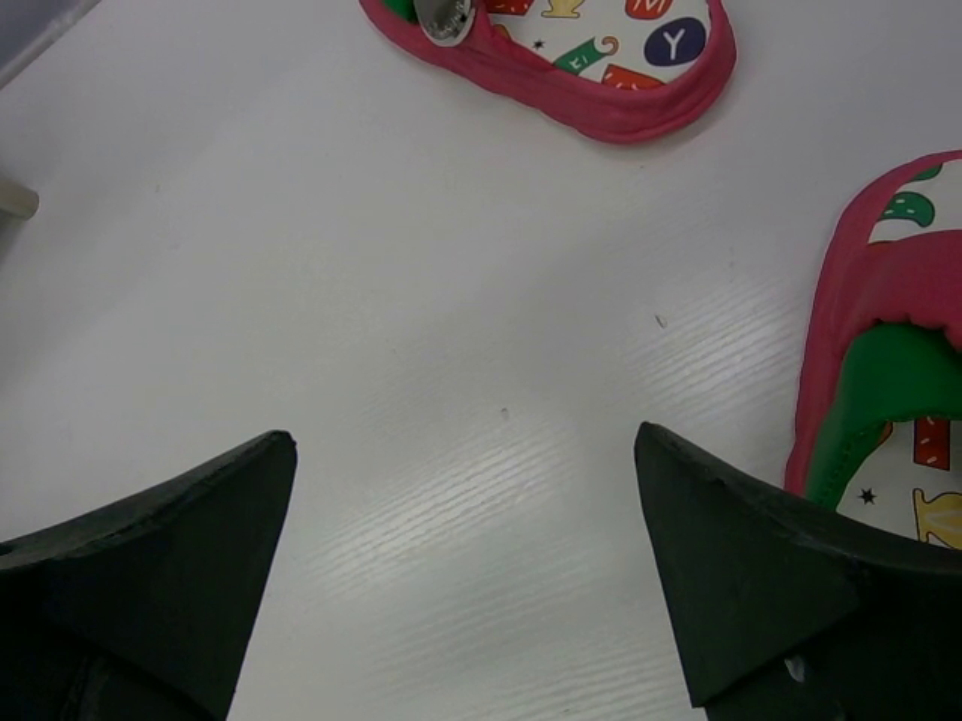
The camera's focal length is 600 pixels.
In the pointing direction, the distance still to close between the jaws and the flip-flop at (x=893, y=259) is 7.8 cm.
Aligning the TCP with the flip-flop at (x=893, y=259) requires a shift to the right.
